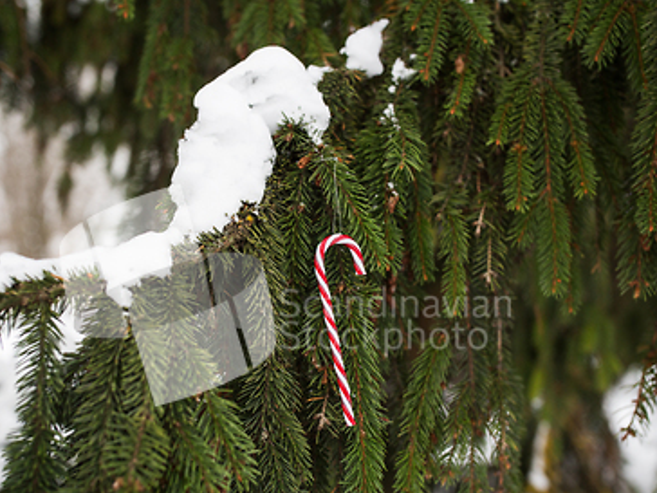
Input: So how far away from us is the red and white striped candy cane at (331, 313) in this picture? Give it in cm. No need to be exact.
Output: 39 cm.
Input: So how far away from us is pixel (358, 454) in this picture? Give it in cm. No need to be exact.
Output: 39 cm.
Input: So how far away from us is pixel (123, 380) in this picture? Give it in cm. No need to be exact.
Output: 34 cm.
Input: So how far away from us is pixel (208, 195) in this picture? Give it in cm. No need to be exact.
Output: 40 cm.
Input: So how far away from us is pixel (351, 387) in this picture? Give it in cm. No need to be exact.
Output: 41 cm.
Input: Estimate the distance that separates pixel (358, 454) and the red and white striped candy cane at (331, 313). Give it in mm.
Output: 105 mm.
